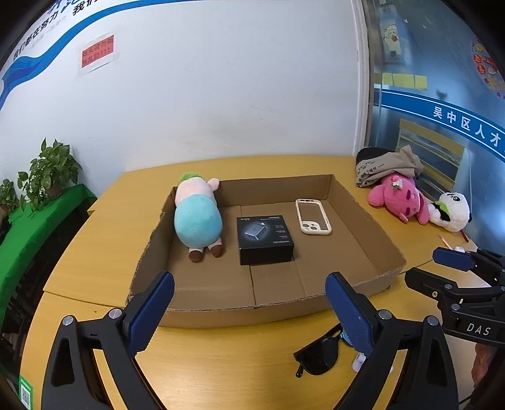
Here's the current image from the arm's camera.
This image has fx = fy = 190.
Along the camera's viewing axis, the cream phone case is 18.6 inches out.
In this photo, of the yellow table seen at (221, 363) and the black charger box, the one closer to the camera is the yellow table.
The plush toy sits 14.1 inches from the camera.
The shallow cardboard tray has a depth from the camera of 15.7 inches.
